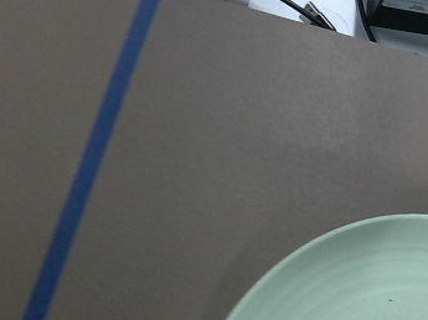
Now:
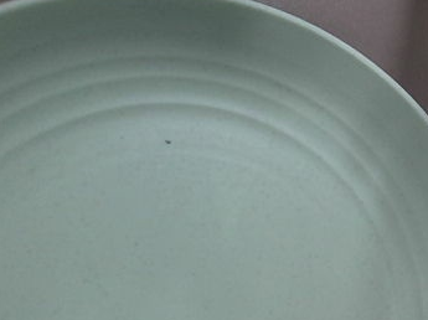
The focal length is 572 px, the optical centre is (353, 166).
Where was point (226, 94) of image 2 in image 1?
[421, 269]
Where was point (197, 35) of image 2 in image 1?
[406, 237]
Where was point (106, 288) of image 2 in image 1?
out of view
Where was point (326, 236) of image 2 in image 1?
out of view
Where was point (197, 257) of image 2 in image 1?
out of view
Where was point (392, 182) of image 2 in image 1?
out of view
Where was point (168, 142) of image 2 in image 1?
[387, 302]
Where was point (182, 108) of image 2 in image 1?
[396, 280]
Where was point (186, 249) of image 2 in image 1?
out of view
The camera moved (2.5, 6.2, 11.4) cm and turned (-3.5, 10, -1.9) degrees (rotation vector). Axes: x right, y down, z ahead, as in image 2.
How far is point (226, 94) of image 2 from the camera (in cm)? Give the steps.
In image 1: (421, 269)
Lens distortion: small
Corrected for the turn = (421, 269) rotated by (3.5, -10, 1.9) degrees = (318, 233)
Parallax in y = 233 - 94 = 139 px
Pixels from centre = 233 - 166 = 67 px
Depth = (focal length * move down - pixels from centre * move ahead) / parallax = (572 * 6.2 - 67 * 11.4) / 139 = (3546.4 - 763.8) / 139 = 2782.6 / 139 = 20.0 cm
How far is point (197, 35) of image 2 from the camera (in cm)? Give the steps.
In image 1: (406, 237)
Lens distortion: small
Corrected for the turn = (406, 237) rotated by (3.5, -10, 1.9) degrees = (304, 202)
Parallax in y = 202 - 35 = 167 px
Pixels from centre = 202 - 166 = 36 px
Depth = (focal length * move down - pixels from centre * move ahead) / parallax = (572 * 6.2 - 36 * 11.4) / 167 = (3546.4 - 410.4) / 167 = 3136 / 167 = 18.8 cm
